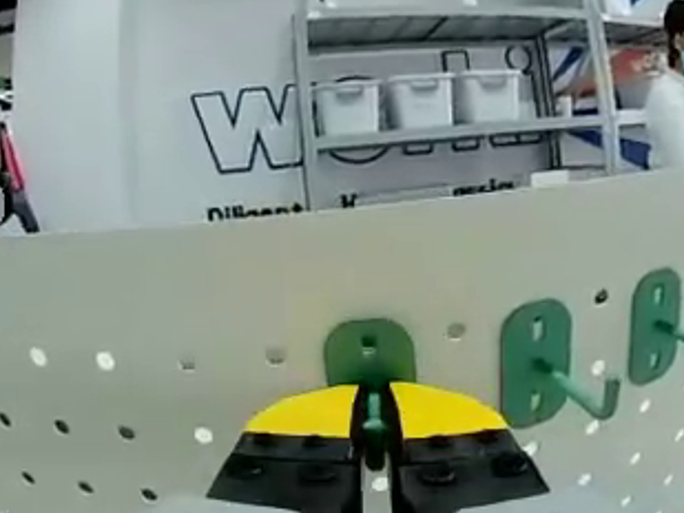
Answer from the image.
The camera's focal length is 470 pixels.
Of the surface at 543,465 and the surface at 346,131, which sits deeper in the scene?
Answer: The surface at 346,131
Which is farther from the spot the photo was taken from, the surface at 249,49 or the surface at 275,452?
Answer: The surface at 249,49
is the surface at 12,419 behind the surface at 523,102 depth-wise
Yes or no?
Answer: No
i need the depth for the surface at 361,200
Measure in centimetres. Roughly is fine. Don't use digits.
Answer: Two hundred fifty-two centimetres
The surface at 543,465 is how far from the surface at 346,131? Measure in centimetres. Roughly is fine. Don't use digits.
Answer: One hundred ninety-two centimetres
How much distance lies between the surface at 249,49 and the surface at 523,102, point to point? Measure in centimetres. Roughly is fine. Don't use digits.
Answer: One hundred sixty-six centimetres
